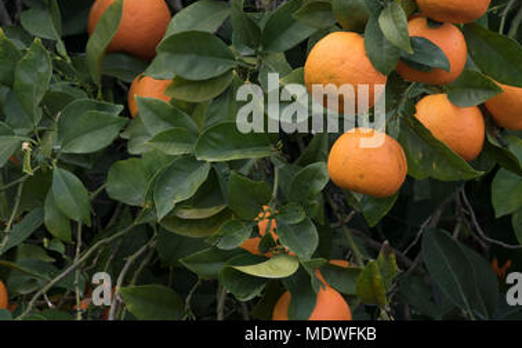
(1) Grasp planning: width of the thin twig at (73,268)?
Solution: Probably around 4 mm.
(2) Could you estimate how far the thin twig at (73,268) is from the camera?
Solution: The depth is 1117 mm.
